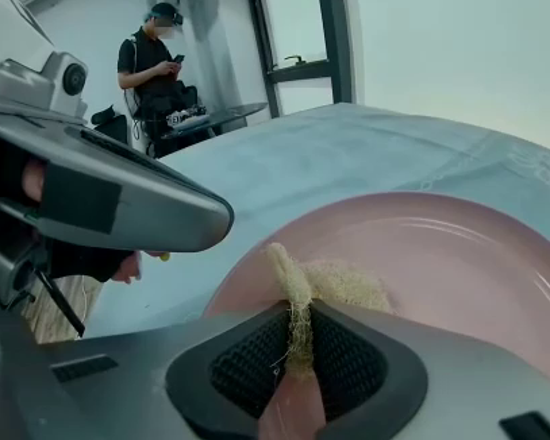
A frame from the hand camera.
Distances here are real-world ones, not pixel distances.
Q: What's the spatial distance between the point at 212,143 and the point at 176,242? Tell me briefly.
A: I get 533 millimeters.
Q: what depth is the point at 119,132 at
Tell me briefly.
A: Somewhere near 1861 millimeters.
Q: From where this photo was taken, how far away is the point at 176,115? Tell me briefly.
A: About 1264 millimeters.
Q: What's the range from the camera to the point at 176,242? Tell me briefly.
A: Looks like 80 millimeters.
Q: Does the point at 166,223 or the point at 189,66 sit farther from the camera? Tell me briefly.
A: The point at 189,66.
